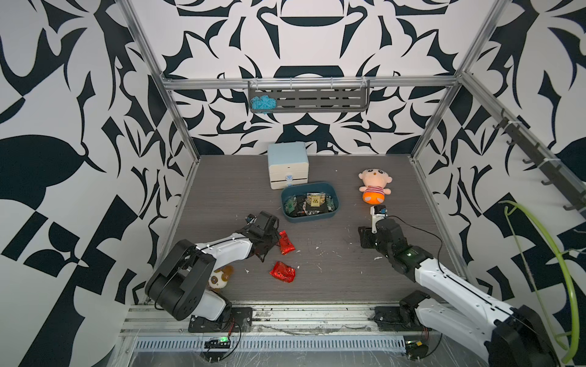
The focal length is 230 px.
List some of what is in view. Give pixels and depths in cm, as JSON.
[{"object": "pink plush doll", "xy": [374, 190], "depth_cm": 101.4}, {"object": "green led circuit board", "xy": [224, 342], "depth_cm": 74.0}, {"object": "black hook rail", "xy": [566, 185], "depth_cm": 54.8}, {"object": "blue white drawer box", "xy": [289, 163], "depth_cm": 98.4}, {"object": "blue crocheted cloth", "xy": [264, 103], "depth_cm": 92.5}, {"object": "perforated metal front rail", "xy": [142, 343], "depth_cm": 71.5}]
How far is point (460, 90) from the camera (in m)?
0.94
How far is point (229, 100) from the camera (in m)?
1.01
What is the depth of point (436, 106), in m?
1.04
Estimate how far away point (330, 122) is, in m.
1.12
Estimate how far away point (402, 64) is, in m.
0.90
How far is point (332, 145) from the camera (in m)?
1.22
